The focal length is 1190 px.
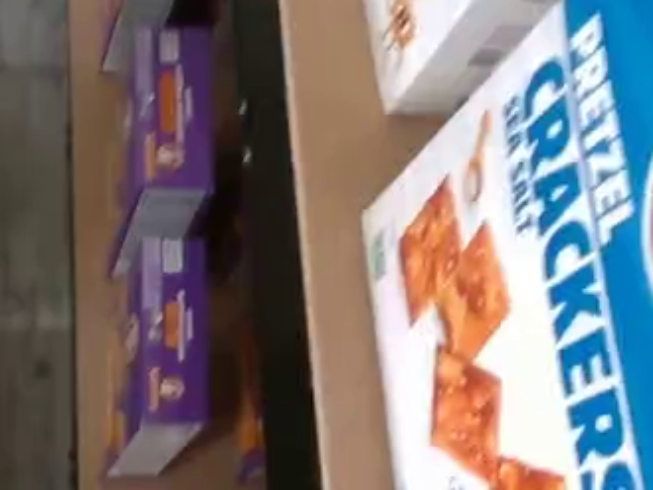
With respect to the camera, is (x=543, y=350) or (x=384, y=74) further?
(x=384, y=74)

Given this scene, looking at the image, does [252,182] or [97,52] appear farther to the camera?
[97,52]

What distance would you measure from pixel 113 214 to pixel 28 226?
171 millimetres

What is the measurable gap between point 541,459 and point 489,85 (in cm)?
9.5

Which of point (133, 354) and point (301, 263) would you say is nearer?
point (301, 263)

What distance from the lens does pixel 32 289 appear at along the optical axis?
1.09m

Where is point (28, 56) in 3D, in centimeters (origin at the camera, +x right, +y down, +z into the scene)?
(-29.7, -18.8, 117.8)

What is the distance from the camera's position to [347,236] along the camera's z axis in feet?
1.27

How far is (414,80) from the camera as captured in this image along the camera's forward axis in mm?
386

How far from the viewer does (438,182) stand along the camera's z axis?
33.1 cm

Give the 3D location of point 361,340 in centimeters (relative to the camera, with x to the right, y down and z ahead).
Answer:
(1.1, 3.0, 37.5)

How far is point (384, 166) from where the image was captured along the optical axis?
0.40m

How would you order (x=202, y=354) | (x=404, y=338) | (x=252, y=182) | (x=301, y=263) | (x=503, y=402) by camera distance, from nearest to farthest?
1. (x=503, y=402)
2. (x=404, y=338)
3. (x=301, y=263)
4. (x=252, y=182)
5. (x=202, y=354)

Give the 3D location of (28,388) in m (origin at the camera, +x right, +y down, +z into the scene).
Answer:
(-0.264, 0.127, 1.057)

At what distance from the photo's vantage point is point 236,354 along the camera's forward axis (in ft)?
3.38

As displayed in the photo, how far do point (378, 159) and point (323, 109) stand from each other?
0.03m

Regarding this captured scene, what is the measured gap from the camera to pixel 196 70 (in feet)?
2.97

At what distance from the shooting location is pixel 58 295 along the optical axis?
109.6cm

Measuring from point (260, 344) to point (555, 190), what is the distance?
17.9 cm

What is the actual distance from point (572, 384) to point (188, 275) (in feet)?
1.98

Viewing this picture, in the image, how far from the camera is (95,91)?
1.11 meters

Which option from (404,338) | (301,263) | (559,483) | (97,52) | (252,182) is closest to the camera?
(559,483)

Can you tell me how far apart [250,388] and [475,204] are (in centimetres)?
70.2
